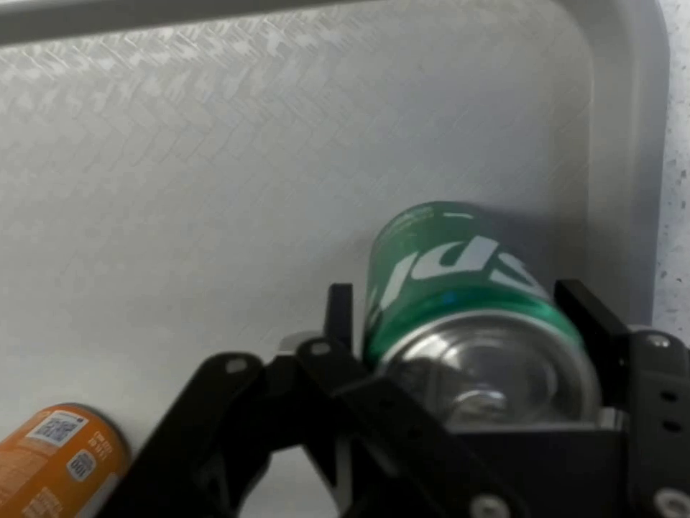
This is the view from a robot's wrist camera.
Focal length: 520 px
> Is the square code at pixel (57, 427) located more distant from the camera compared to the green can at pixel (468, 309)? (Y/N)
Y
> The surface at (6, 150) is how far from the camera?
23.7 cm
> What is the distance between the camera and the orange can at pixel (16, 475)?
22.3 cm
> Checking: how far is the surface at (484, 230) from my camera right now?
17.0 cm
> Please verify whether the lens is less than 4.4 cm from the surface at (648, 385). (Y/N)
N
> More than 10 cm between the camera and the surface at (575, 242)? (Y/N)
Y
